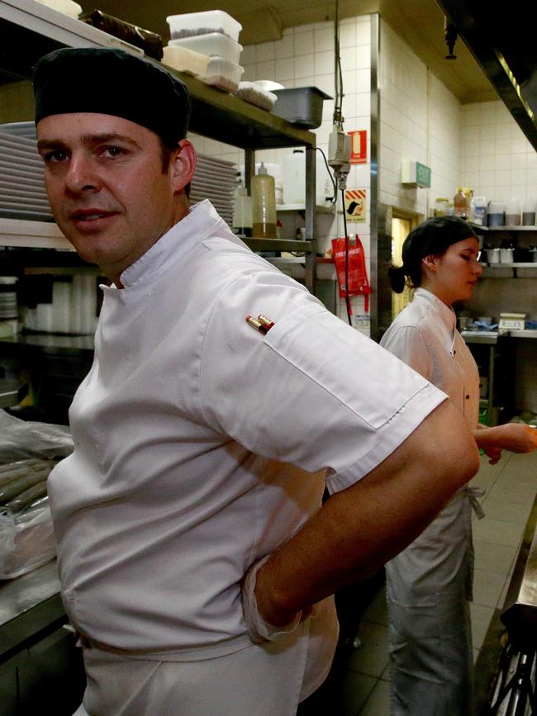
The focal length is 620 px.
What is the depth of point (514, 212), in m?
6.801
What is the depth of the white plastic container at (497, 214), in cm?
678.9
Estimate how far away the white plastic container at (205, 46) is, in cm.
223.2
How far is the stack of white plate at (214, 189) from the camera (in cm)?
247.7
